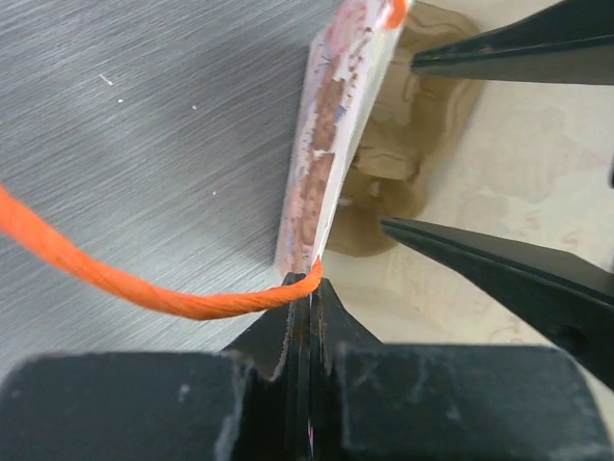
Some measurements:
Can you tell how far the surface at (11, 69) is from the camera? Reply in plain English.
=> Maybe 295 millimeters.
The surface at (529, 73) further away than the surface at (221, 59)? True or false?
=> false
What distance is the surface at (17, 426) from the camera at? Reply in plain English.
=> Close to 31 millimeters.
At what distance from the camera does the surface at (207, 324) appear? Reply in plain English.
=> 383 millimeters, roughly.
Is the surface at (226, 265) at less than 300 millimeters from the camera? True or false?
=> false
